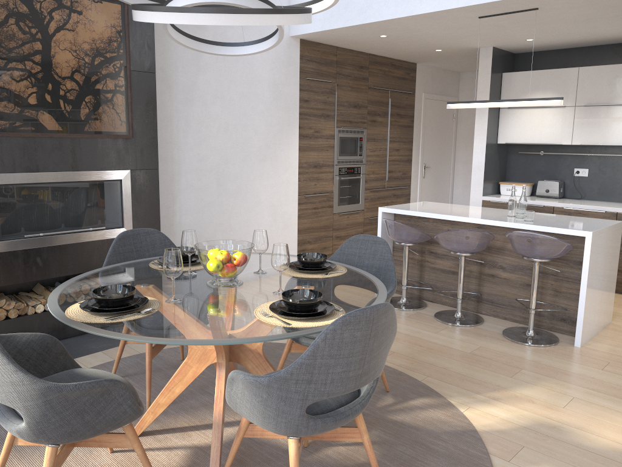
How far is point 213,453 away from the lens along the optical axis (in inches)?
88.7

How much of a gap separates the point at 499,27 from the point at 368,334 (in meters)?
4.12

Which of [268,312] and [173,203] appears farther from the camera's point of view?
[173,203]

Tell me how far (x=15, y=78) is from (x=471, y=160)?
21.0ft

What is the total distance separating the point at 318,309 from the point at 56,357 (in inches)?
44.6

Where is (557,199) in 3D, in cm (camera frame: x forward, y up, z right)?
(596, 37, 273)

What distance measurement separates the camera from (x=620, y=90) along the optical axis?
211 inches

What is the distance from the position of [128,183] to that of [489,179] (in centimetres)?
409

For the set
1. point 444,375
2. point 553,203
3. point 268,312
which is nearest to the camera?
point 268,312

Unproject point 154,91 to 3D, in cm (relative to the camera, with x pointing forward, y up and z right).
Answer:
(417, 110, -121)

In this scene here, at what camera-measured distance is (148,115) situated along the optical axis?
415 centimetres

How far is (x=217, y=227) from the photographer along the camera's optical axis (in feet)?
17.0

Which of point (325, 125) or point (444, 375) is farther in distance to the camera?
point (325, 125)

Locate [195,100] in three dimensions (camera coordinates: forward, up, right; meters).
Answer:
(4.82, 1.19, -1.03)

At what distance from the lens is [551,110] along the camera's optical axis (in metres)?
5.84

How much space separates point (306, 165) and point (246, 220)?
1.01 m

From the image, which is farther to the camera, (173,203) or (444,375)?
(173,203)

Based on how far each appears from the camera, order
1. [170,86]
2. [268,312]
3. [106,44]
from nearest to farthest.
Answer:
[268,312]
[106,44]
[170,86]

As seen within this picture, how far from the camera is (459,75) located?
8109mm

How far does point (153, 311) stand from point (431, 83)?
642cm

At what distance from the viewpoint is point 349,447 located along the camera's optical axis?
2.56 metres

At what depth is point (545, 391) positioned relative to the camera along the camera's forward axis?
10.5 ft

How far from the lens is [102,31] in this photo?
3802mm
